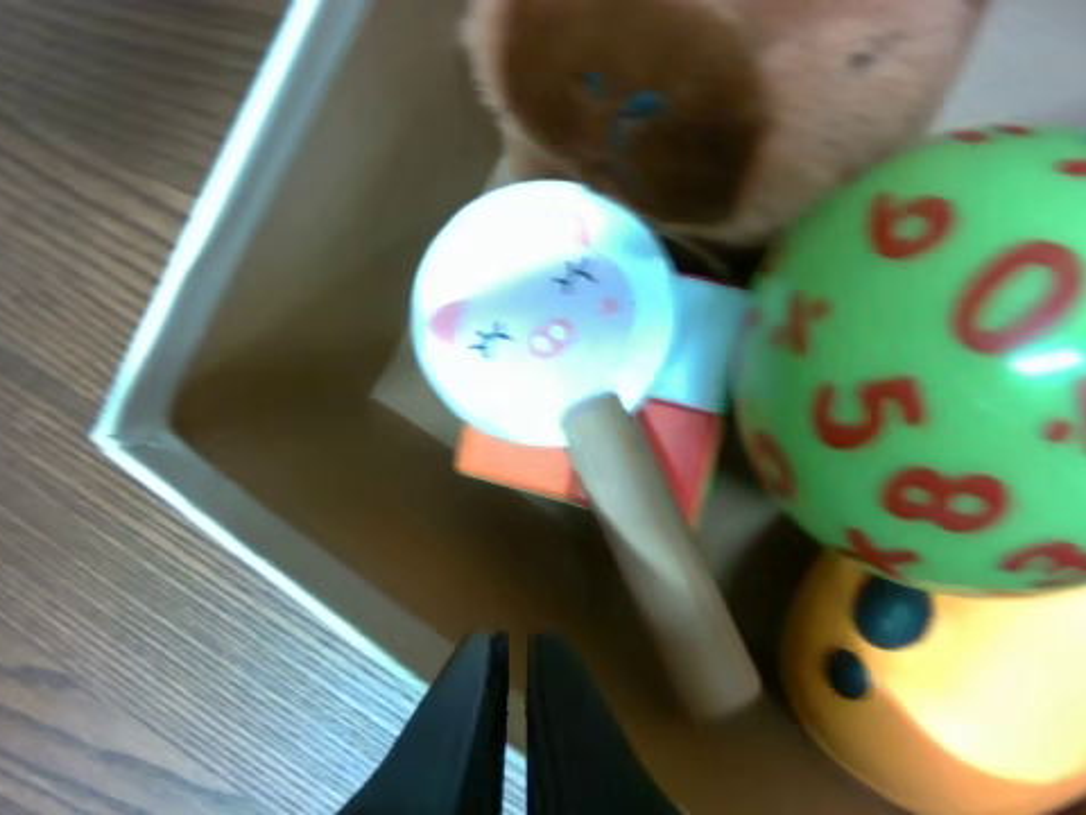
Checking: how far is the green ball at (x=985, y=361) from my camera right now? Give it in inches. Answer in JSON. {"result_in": 3}
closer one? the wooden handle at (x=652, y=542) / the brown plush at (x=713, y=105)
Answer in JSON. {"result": "brown plush"}
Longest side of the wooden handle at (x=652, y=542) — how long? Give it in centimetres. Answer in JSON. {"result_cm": 6}
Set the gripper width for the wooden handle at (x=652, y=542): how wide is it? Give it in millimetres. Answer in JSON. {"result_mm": 14}
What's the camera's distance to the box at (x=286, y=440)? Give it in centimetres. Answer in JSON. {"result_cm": 15}
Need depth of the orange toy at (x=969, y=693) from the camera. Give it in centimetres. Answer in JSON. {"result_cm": 12}
